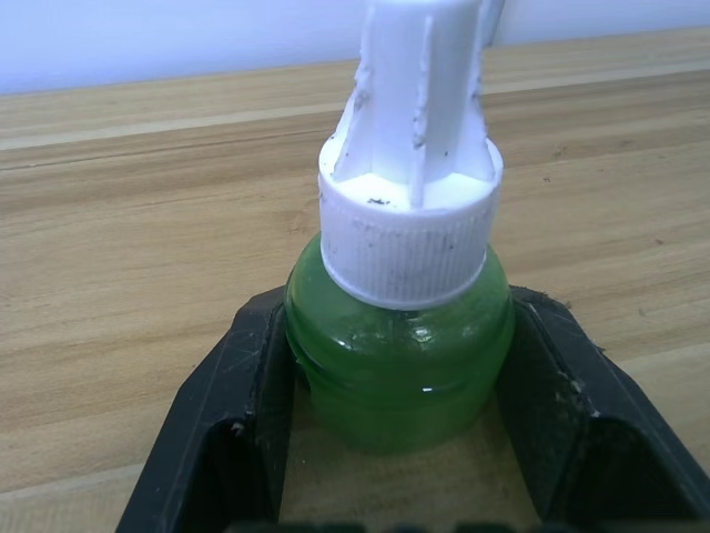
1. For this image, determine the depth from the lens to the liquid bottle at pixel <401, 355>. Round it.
About 6 cm.
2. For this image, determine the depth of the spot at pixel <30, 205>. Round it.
About 13 cm.
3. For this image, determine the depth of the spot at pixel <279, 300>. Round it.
About 8 cm.
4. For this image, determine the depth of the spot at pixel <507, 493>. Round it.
About 8 cm.
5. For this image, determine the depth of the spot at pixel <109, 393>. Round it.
About 9 cm.
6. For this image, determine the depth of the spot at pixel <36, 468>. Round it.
About 8 cm.
